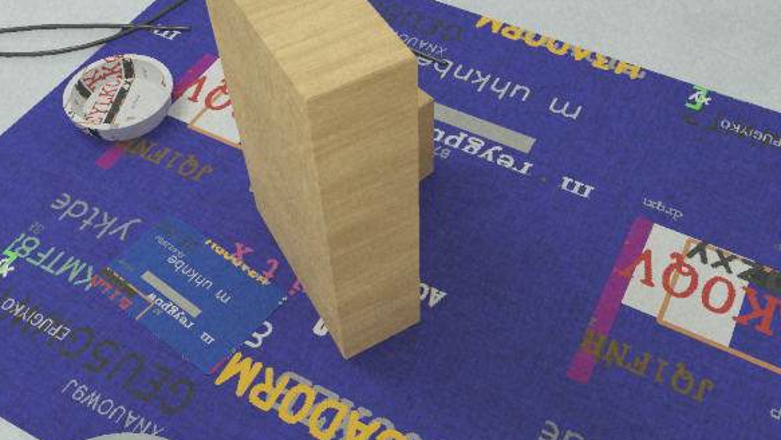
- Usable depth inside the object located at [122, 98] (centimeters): 1.3
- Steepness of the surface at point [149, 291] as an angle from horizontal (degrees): 0
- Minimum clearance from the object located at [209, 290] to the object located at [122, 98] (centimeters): 5.9
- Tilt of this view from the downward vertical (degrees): 37
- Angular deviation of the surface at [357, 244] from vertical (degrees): 0
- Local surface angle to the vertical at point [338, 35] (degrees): 90
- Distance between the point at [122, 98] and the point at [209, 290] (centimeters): 15.1
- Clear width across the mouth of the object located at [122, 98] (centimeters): 5.4
